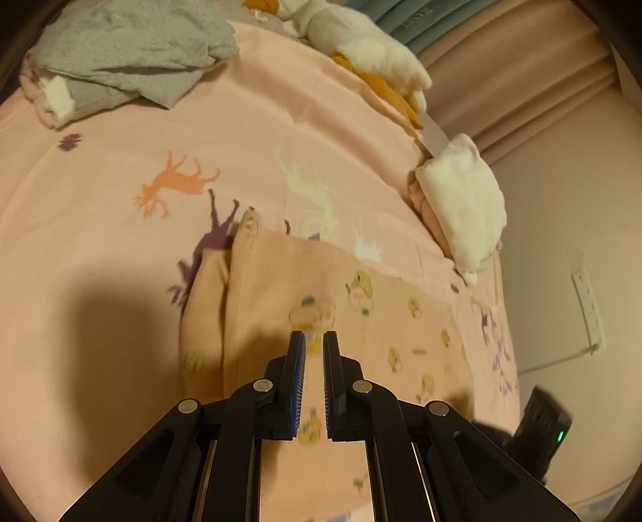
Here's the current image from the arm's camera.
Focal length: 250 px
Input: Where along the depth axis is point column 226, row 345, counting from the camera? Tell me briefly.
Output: The camera is 14.3 centimetres from point column 226, row 345.
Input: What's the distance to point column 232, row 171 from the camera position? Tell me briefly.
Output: 21.6 centimetres.
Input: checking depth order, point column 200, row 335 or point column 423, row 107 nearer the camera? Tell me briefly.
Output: It's point column 200, row 335.
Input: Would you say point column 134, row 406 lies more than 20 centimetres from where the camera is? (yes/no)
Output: No
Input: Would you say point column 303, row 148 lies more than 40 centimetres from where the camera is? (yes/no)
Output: No
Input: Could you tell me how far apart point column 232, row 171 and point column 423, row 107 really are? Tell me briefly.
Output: Roughly 54.6 centimetres.
